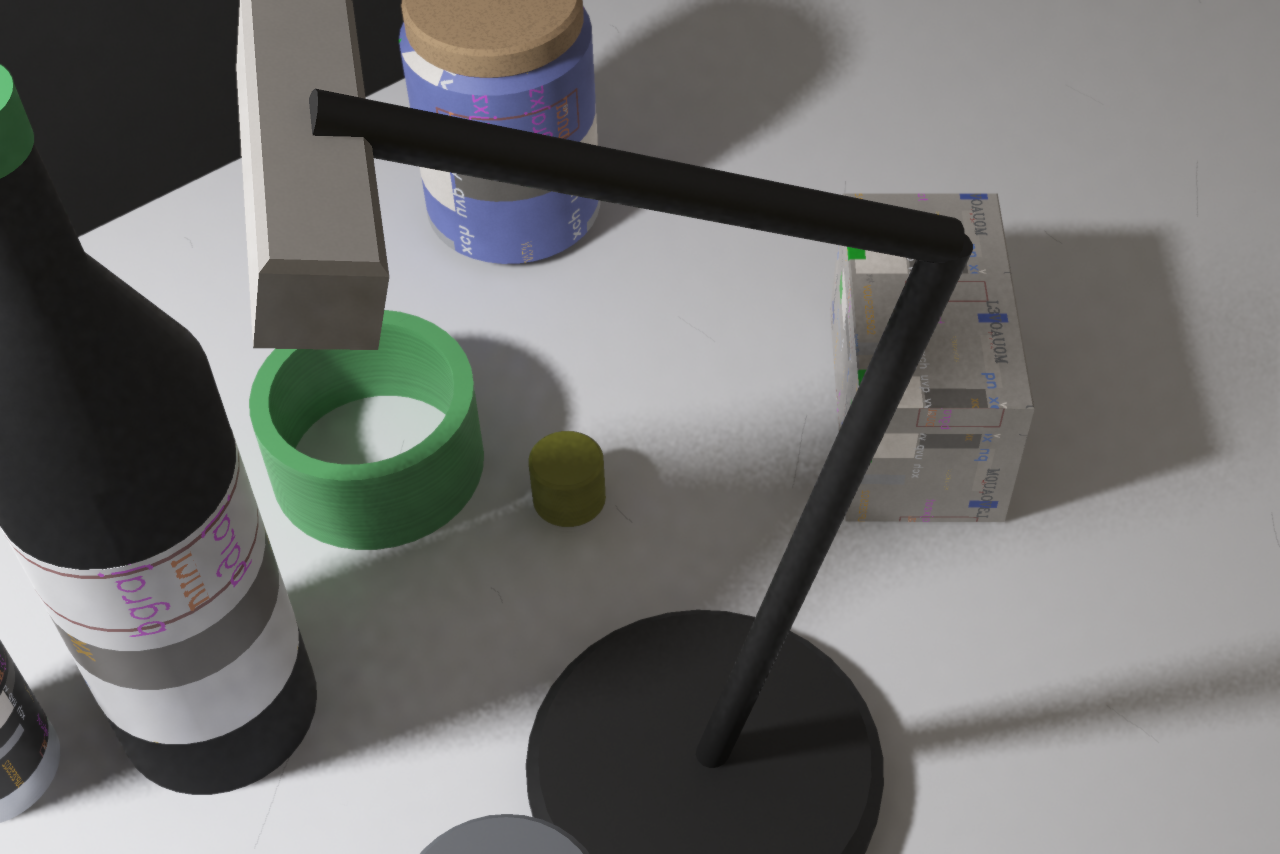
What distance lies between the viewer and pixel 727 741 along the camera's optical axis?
1.907 feet

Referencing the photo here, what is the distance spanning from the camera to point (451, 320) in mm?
761

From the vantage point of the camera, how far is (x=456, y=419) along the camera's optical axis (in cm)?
66.1

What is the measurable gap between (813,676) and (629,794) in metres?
0.084

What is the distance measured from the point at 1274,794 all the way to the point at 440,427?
346 mm

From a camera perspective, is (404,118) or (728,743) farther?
(728,743)

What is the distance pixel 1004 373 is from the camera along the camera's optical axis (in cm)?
63.5

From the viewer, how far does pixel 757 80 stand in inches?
34.07

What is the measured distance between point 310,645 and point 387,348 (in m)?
0.135

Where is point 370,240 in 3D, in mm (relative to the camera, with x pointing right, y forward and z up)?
(-53, 323, 37)

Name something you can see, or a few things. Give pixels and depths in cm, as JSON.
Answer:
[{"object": "box", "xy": [954, 383], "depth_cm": 63.2}]

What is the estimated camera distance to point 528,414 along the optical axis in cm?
72.4

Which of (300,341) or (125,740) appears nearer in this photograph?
(300,341)

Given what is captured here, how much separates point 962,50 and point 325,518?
43.8cm

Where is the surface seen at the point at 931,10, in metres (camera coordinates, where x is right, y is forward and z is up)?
(0.160, 0.900, 0.229)

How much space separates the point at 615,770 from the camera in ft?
1.952

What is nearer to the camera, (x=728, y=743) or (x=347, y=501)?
(x=728, y=743)

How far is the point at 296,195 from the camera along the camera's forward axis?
32.7cm
